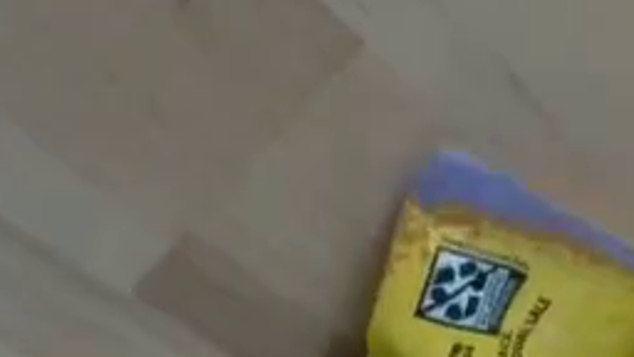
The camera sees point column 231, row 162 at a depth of 9.3 cm.
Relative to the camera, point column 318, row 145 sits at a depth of 9.1 cm.
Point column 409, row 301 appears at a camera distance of 9.4 cm.
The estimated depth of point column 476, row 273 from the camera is 9.2 cm.
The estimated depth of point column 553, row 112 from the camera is 8.6 cm.
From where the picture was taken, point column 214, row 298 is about 10.2 cm away.
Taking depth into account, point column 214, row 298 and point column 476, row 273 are 3.3 cm apart.
